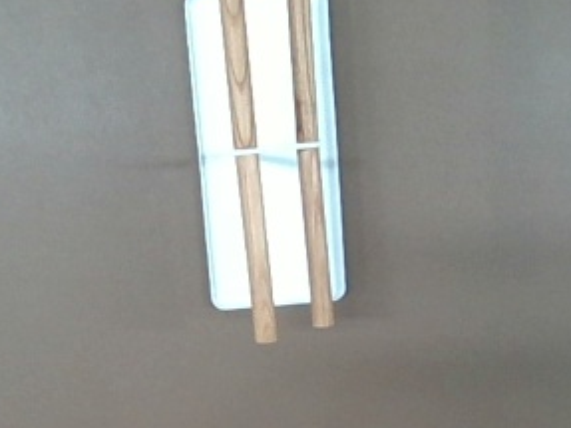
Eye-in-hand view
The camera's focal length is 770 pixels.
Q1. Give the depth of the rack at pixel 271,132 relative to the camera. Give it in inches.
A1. approx. 22.4in

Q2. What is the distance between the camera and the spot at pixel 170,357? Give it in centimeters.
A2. approx. 61.3cm

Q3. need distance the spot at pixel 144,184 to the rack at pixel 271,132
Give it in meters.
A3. approx. 0.111m

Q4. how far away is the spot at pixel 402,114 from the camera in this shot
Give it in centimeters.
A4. approx. 60.9cm

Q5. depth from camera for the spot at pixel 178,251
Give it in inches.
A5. approx. 23.9in

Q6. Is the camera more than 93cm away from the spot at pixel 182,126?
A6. no

